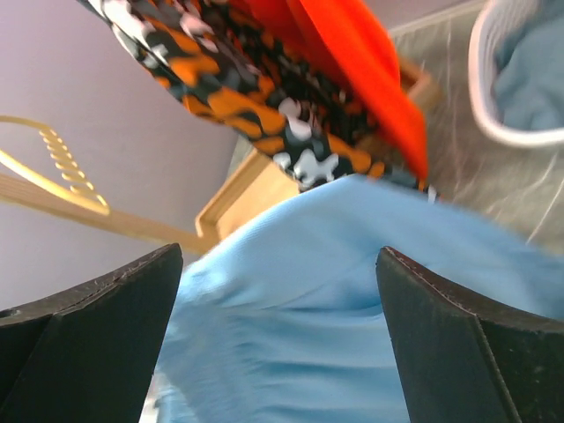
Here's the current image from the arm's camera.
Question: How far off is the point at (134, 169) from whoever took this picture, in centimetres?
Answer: About 79.7 cm.

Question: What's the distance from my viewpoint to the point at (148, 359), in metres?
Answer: 0.117 m.

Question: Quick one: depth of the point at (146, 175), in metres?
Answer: That's 0.817 m.

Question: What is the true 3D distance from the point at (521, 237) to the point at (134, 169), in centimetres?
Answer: About 75.6 cm apart.

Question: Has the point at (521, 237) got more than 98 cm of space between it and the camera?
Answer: No

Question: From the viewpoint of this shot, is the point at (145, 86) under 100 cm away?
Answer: Yes

